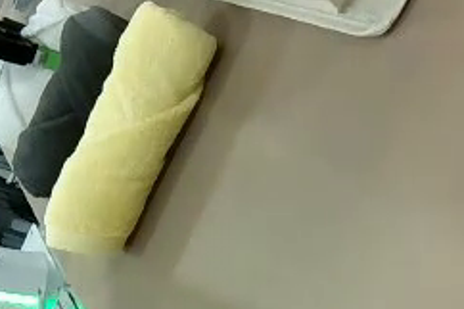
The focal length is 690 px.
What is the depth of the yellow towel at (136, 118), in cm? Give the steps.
True size ≈ 21.3 cm
Endpoints: (77, 252), (181, 19)
Apparent size = √((181 − 77)² + (252 − 19)²) = 255 px
Depth = focal length × true size / apparent size = 690 × 21.3 / 255 = 57.6 cm
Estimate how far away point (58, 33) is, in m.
0.87
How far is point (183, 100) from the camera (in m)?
0.57
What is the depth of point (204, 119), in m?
0.57
